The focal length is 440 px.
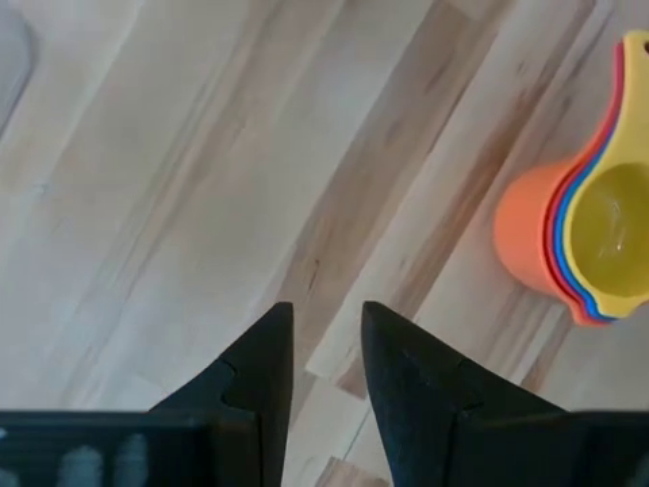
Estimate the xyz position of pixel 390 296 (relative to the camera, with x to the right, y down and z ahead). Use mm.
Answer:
(39, 33, 271)

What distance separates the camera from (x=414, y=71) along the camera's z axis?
261 millimetres

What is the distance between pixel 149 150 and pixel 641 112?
0.25 metres

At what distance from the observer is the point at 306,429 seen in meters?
0.27

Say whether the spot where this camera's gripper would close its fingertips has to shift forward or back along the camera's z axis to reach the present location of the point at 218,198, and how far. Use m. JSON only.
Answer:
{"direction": "forward", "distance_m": 0.136}

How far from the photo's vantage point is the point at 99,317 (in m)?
0.24

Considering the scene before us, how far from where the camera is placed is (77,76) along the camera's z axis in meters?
0.23

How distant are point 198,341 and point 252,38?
0.17 m

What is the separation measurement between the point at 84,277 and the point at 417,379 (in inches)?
8.71

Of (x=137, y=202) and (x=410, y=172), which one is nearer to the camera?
(x=137, y=202)

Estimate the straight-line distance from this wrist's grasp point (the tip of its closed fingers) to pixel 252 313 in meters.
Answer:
0.15

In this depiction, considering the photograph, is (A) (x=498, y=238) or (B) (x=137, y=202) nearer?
(B) (x=137, y=202)

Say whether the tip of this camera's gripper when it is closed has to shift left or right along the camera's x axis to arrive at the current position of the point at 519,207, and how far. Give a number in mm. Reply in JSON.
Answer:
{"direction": "right", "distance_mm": 104}

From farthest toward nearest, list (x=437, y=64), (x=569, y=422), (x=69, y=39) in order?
1. (x=437, y=64)
2. (x=69, y=39)
3. (x=569, y=422)

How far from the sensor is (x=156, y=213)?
0.787ft

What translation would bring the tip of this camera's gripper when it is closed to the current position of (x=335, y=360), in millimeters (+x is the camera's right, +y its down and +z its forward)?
(5, 51, 158)

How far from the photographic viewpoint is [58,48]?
22.2cm

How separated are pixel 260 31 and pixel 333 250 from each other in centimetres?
13.0

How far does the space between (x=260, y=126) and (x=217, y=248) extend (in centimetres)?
7.3

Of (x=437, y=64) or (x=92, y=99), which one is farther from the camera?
(x=437, y=64)

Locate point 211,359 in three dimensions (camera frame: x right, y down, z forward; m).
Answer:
(-0.067, 0.068, 0.253)

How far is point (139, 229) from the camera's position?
0.24 meters

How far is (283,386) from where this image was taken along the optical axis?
0.261ft

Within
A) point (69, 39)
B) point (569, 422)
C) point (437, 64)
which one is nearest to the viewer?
point (569, 422)

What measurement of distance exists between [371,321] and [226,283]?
0.545 ft

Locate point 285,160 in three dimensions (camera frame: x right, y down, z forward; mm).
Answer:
(-23, -48, 251)

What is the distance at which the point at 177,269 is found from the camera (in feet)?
0.80
